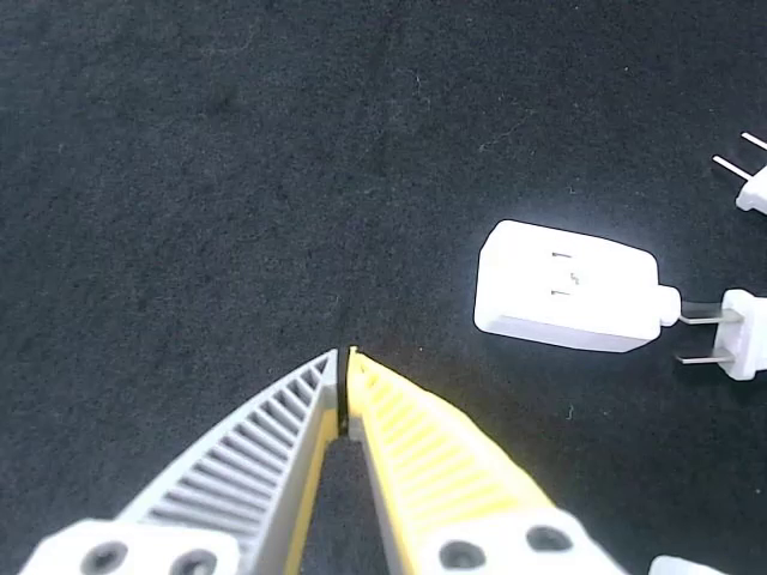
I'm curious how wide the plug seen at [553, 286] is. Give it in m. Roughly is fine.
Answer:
0.03 m
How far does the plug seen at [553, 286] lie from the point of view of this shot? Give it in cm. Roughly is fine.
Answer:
15 cm
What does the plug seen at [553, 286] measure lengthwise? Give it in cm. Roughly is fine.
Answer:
6 cm
